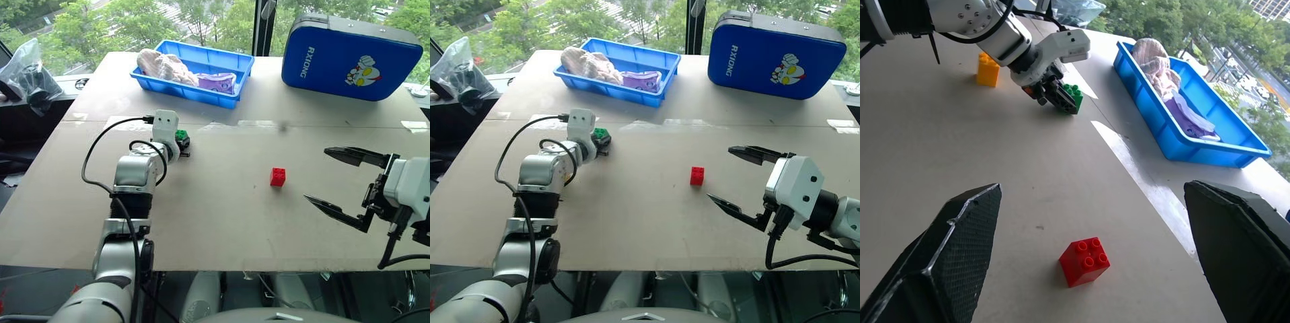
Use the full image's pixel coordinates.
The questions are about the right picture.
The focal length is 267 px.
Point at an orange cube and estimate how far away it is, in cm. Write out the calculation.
Position in the image: (987, 69)
Edges: (977, 68), (999, 70)
Span in the image = √((999 - 977)² + (70 - 68)²) = 22 px
True span ≈ 3.0 cm
Distance from the camera = focal length × true span / span in the image = 267 × 3.0 / 22 = 36.4 cm
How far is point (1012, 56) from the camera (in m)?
0.340
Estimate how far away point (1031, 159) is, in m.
0.344
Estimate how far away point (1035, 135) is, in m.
0.376
